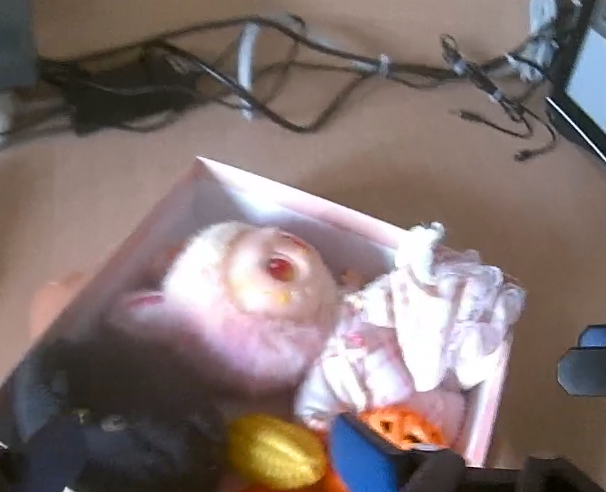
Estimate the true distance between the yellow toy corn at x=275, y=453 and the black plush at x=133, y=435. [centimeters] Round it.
~6 centimeters
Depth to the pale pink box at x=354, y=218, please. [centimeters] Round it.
~29 centimeters
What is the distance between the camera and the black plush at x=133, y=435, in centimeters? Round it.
~18 centimeters
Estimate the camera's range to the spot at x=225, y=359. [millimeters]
~228 millimeters
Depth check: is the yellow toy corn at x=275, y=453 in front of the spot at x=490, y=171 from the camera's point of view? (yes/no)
yes
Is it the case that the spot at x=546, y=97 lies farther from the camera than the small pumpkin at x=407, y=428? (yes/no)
yes
